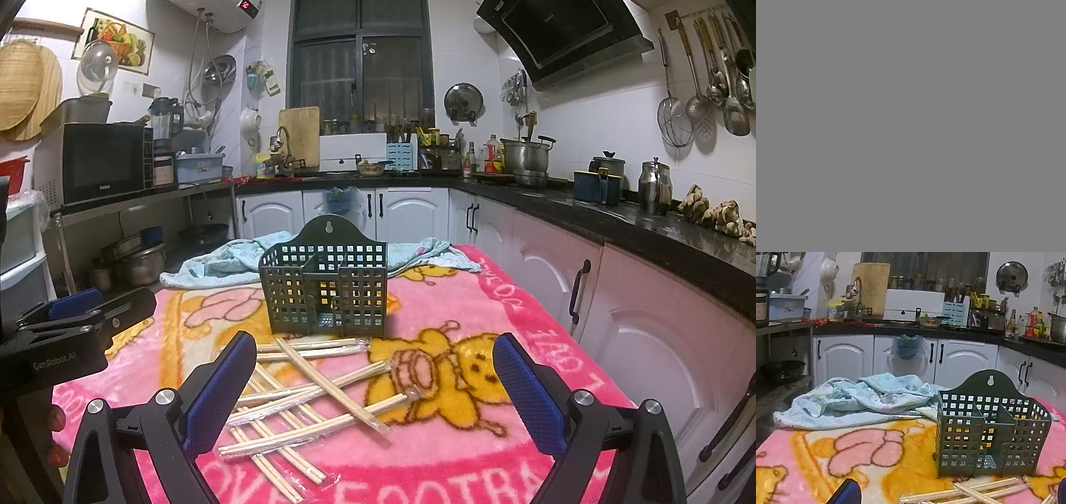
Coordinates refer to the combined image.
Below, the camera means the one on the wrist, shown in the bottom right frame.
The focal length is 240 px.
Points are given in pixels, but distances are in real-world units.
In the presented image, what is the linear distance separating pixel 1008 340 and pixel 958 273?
1.007 meters

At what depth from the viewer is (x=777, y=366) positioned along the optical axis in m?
1.370

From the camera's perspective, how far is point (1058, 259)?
1.615 meters

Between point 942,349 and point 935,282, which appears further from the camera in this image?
point 935,282

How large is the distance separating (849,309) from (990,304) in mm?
1167

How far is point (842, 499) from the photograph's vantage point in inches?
3.48

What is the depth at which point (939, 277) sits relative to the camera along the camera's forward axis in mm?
2060

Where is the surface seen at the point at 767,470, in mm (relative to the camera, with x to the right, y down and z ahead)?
(-252, 141, 334)

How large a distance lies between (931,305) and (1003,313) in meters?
0.605

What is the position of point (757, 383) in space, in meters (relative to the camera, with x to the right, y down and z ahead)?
(-0.938, -0.012, 1.241)

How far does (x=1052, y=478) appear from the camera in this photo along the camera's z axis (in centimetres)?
33.3

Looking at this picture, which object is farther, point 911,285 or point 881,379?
point 911,285

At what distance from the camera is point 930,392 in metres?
0.638

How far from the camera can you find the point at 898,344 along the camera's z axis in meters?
1.439

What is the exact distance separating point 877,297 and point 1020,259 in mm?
1322

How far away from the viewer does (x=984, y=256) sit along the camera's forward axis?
6.413ft
